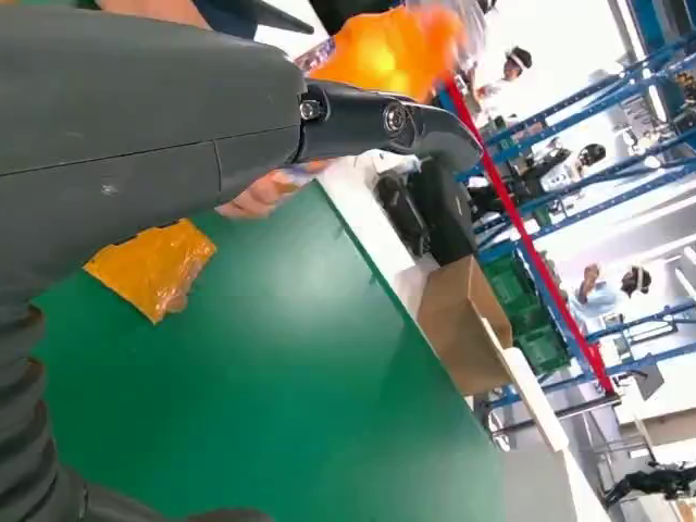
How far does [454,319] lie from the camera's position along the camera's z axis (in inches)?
37.03

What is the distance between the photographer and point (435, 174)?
1219 mm

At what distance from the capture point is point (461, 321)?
0.936 m

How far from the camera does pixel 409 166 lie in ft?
3.917

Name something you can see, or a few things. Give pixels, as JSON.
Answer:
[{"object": "held bottle", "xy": [386, 49]}]

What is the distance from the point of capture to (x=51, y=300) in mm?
350

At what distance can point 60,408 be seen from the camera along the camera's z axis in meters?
0.324
